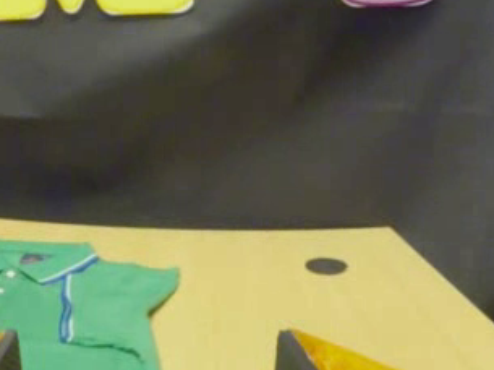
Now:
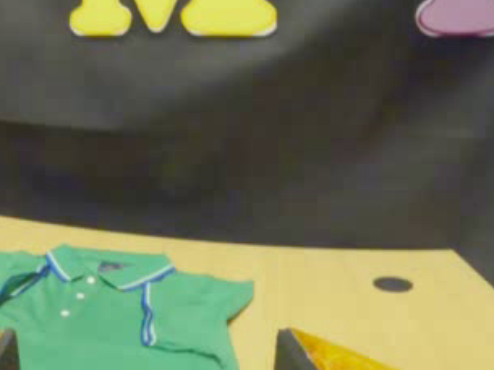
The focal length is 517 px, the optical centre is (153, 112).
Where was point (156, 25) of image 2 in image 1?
[71, 6]
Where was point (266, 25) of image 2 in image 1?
[183, 2]
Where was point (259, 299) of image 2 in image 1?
[185, 287]
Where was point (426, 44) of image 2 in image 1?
[350, 16]
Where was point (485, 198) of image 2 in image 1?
[417, 172]
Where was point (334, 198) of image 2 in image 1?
[261, 179]
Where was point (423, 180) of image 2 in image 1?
[353, 157]
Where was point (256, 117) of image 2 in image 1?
[175, 98]
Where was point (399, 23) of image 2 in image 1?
out of view
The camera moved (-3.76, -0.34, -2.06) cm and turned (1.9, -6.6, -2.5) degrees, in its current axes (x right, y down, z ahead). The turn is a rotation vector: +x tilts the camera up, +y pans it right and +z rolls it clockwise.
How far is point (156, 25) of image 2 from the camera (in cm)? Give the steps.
In image 1: (71, 6)
Lens distortion: too large to triangulate
Depth by eye: about 80.6 cm
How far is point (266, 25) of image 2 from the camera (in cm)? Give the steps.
In image 1: (183, 2)
Lens distortion: too large to triangulate
Depth by eye: about 75.2 cm
